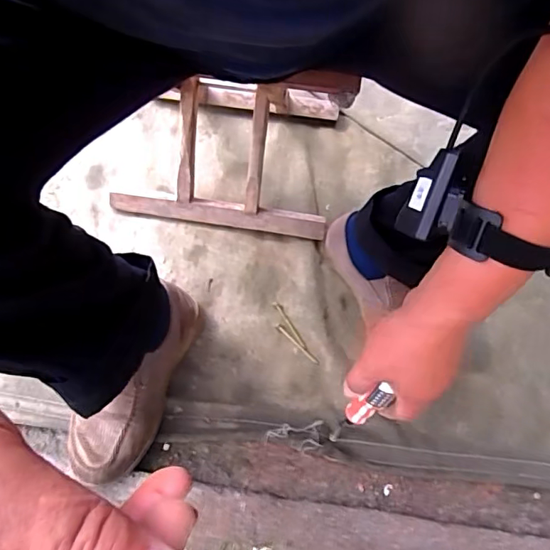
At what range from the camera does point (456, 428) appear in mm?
625

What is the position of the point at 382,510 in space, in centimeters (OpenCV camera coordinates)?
(11.9, 25.9, 55.3)

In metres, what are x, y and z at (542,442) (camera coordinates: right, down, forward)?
(0.333, 0.208, 0.624)

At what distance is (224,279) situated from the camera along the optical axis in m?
0.71

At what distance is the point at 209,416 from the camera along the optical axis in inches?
24.44

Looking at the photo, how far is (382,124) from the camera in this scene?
2.703ft

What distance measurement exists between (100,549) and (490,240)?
0.30 m

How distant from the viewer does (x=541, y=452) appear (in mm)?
617

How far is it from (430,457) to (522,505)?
0.361 ft

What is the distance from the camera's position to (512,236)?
0.33m

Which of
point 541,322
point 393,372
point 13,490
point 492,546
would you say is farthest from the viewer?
point 541,322

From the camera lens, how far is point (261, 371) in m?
0.66

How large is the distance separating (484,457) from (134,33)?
0.57 meters

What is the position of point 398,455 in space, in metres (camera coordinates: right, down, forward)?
(0.147, 0.215, 0.596)

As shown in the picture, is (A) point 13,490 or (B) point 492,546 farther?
(B) point 492,546

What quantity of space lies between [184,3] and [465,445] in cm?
56.9

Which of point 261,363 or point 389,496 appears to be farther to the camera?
point 261,363

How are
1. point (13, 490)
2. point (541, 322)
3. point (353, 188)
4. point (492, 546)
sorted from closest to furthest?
1. point (13, 490)
2. point (492, 546)
3. point (541, 322)
4. point (353, 188)

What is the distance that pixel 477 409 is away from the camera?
642 millimetres

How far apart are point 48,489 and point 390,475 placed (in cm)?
52.8

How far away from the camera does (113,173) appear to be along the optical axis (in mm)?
781

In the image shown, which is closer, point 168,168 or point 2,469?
point 2,469

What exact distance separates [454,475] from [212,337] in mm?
338
